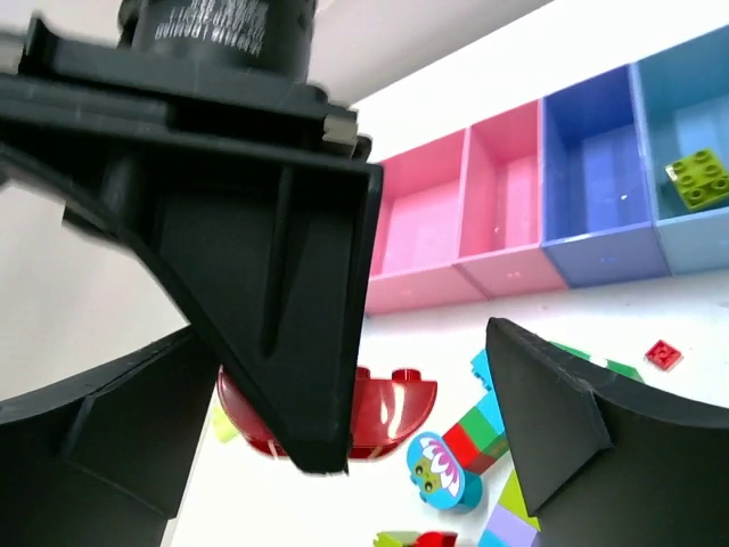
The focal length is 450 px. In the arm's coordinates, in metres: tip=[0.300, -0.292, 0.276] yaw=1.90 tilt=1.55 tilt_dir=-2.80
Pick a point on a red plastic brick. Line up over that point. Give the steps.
Red plastic brick: pixel (664, 356)
Spot straight below the gripper: (350, 328)
Gap right in the picture: about 0.075 m
Gap up in the picture: about 0.070 m (measured parallel to the ground, though from here the point appears below the landing spot)
Picture right, in the arm's axes = (cos(yaw), sin(yaw)) = (cos(1.90), sin(1.90)) = (-0.323, 0.946)
Picture up, in the arm's axes = (-sin(yaw), cos(yaw)) = (-0.946, -0.323)
Move = gap right * picture right + gap up * picture up = 0.075 * (-0.323, 0.946) + 0.070 * (-0.946, -0.323) = (-0.090, 0.048) m
Goal = tip + move = (0.300, -0.292) + (-0.090, 0.048) = (0.210, -0.244) m
Length of the move = sqrt((-0.090)^2 + 0.048^2) = 0.102 m
Lined up already (within 0.02 m)? 0.102 >= 0.02, so no
